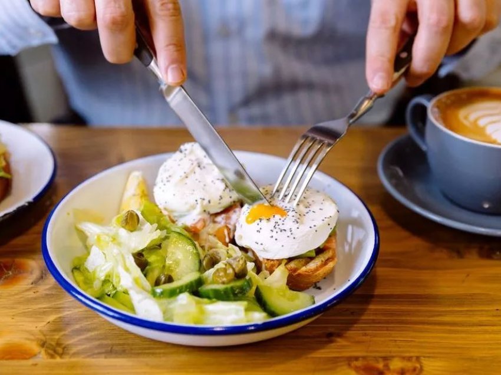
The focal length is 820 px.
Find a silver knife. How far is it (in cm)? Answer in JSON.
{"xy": [201, 129], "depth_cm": 58.6}
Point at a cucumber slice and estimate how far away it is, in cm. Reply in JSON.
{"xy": [282, 300], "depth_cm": 52.6}
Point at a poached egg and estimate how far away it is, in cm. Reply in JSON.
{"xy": [286, 225], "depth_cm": 56.2}
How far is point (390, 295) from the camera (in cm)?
58.0
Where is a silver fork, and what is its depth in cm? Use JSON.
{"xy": [328, 137], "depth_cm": 62.0}
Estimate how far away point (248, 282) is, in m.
0.525
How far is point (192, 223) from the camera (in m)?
0.598
